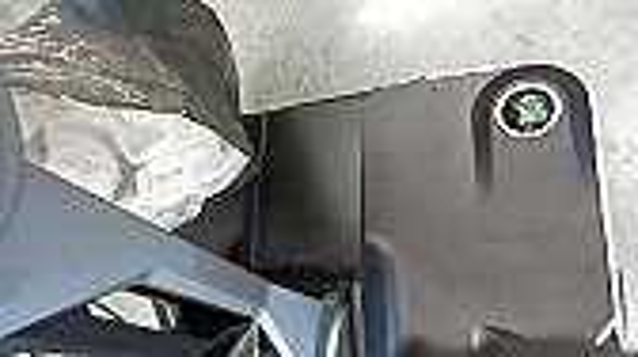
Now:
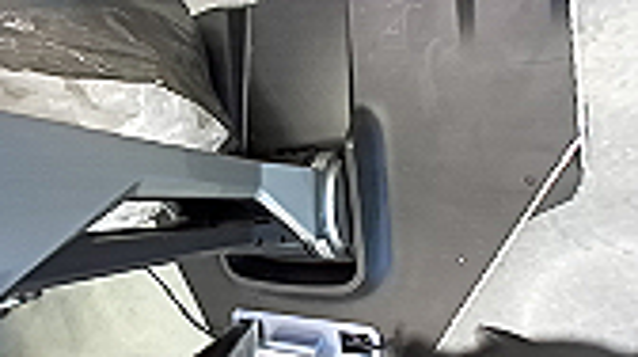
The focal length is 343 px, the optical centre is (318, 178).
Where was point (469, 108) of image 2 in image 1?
[488, 262]
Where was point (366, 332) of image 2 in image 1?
out of view
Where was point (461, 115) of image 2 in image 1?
[479, 269]
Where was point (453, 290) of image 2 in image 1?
out of view
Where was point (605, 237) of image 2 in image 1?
out of view
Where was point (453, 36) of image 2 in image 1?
[471, 182]
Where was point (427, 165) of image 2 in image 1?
[441, 319]
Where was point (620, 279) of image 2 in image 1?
out of view
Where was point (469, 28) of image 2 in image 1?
[488, 176]
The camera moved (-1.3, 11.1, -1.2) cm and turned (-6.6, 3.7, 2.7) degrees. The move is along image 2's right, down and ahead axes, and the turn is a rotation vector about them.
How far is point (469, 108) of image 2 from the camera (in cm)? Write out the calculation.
In image 1: (488, 262)
Lens distortion: small
With the camera's turn undone = (488, 262) rotated by (6.6, -3.7, -2.7) degrees = (461, 212)
Shift in y = 212 - 108 = 104 px
Pixels from centre = 212 - 178 = 34 px
Depth = (focal length × move down - pixels from centre × move ahead) / shift = (343 × 11.1 - 34 × (-1.2)) / 104 = (3807.3 - (-40.8)) / 104 = 3848.1 / 104 = 37.0 cm
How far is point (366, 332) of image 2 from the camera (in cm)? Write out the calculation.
In image 1: out of view, so can't triangulate
Depth by eye ≈ 41.1 cm
